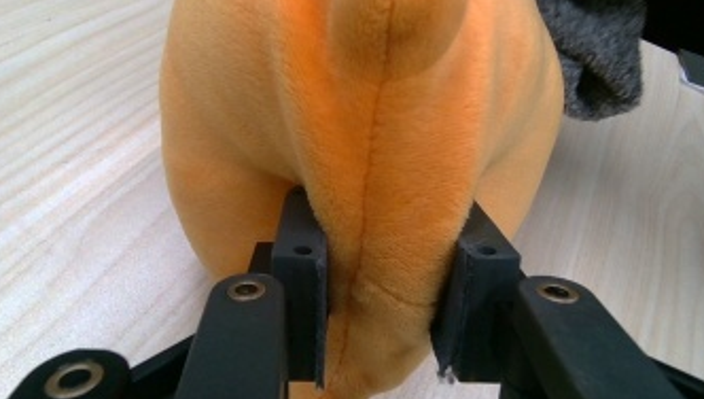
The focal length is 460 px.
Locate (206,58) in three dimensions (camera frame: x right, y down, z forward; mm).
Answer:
(-26, -25, 81)

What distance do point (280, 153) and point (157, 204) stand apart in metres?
0.10

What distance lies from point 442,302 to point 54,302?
0.404 feet

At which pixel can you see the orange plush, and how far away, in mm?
(384,155), 75 mm

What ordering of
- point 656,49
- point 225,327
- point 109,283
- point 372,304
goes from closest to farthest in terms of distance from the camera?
point 225,327
point 372,304
point 109,283
point 656,49

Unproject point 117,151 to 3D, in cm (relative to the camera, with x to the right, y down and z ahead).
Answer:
(-9.5, -1.9, 18.2)

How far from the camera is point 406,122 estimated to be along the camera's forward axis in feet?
0.24

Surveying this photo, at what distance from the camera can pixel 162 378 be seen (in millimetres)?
64

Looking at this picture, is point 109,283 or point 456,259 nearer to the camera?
point 456,259

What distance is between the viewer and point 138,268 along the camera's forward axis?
0.15 m

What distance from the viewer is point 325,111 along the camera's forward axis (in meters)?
0.07

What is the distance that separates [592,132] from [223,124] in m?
0.24

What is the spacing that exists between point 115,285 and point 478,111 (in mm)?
129

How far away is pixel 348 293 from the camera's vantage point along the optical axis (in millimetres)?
87

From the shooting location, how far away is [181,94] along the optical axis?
89mm

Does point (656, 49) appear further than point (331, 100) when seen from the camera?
Yes

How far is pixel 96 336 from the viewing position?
13.7 centimetres

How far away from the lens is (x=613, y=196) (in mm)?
234

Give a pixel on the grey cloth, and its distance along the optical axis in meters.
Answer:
(599,28), 0.170 meters
